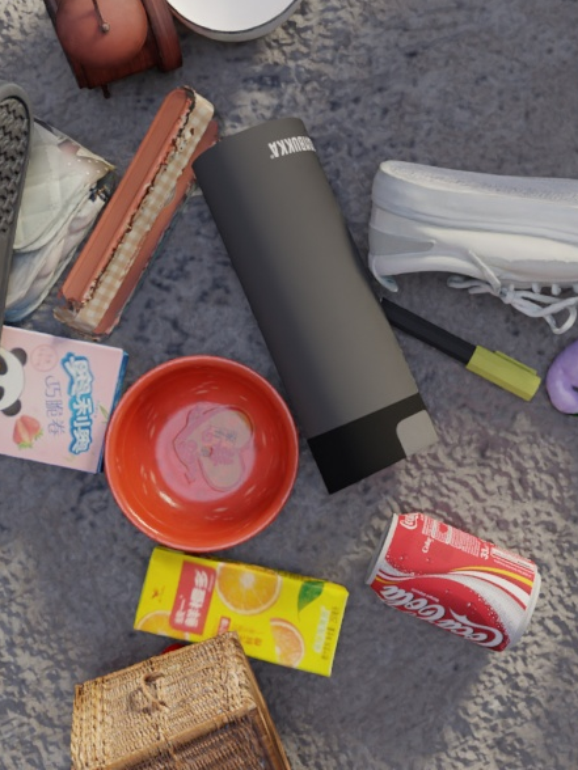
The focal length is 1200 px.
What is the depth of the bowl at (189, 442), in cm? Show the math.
Edge pixels: (202, 355), (202, 552)
Physical size parallel to the image plane ≈ 13.4 cm
Apparent size = 552 − 355 = 197 px
Depth = focal length × physical size / apparent size = 1200 × 13.4 / 197 = 81.6 cm
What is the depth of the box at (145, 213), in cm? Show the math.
Edge pixels: (203, 96), (75, 332)
Physical size parallel to the image plane ≈ 18.8 cm
Apparent size = √((203 − 75)² + (332 − 96)²) = 268 px
Depth = focal length × physical size / apparent size = 1200 × 18.8 / 268 = 84.2 cm
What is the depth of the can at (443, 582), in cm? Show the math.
Edge pixels: (380, 547), (533, 613)
Physical size parallel to the image plane ≈ 11.1 cm
Apparent size = √((533 − 380)² + (613 − 547)²) = 167 px
Depth = focal length × physical size / apparent size = 1200 × 11.1 / 167 = 79.8 cm
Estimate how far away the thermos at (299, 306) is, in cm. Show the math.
Edge pixels: (237, 132), (382, 470)
Physical size parallel to the image plane ≈ 24.7 cm
Apparent size = √((382 − 237)² + (470 − 132)²) = 368 px
Depth = focal length × physical size / apparent size = 1200 × 24.7 / 368 = 80.5 cm
